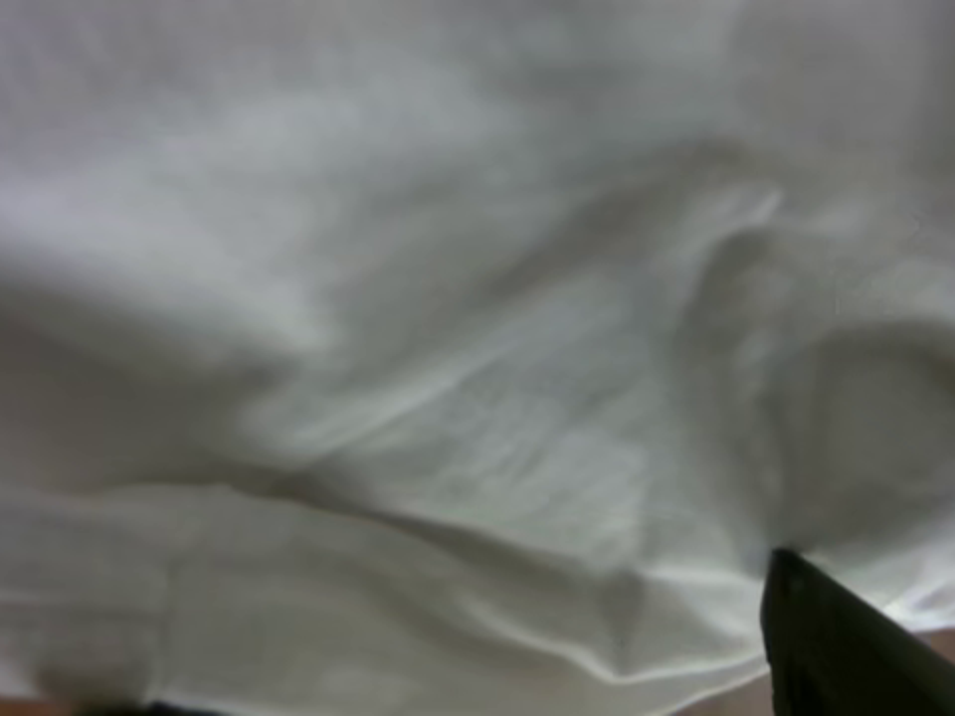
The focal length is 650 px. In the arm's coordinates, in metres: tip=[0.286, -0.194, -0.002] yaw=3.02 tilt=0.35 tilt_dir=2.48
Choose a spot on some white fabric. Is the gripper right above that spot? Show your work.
White fabric: pixel (466, 309)
Where the gripper would land: (525, 529)
Offset right in the picture ≈ -0.006 m
Offset up in the picture ≈ 0.042 m
Picture right, in the arm's axes = (cos(yaw), sin(yaw)) = (cos(3.02), sin(3.02)) = (-0.993, 0.121)
Picture up, in the arm's axes = (-sin(yaw), cos(yaw)) = (-0.121, -0.993)
Move = offset right × picture right + offset up × picture up = -0.006 × (-0.993, 0.121) + 0.042 × (-0.121, -0.993) = (0.001, -0.042) m
New position = tip + move = (0.286, -0.194) + (0.001, -0.042) = (0.287, -0.236) m
Length of the move = √(0.001² + (-0.042)²) = 0.042 m
Lined up (within 0.02 m)? 0.042 ≥ 0.02, so no
